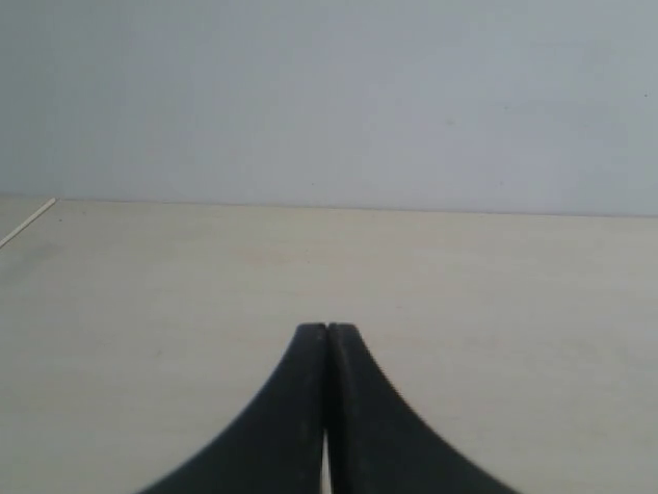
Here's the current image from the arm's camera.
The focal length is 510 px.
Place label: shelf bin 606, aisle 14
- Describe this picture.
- A dark gripper points out over a bare, pale wooden-looking surface with a plain grey wall behind it.
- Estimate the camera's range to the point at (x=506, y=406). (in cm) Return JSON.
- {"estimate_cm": 40.4}
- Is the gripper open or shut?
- The gripper appears to be shut, with its dark fingers together.
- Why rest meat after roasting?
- Resting lets the juices settle back through the meat so fewer run out when it is cut.
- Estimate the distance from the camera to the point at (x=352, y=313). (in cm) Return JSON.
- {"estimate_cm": 50.4}
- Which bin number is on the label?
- Bin 606
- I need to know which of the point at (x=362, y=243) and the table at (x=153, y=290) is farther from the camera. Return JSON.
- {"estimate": "point at (x=362, y=243)"}
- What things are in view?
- A pale flat surface, a plain wall, a dark gripper and a thin light strip at the left edge are in view.
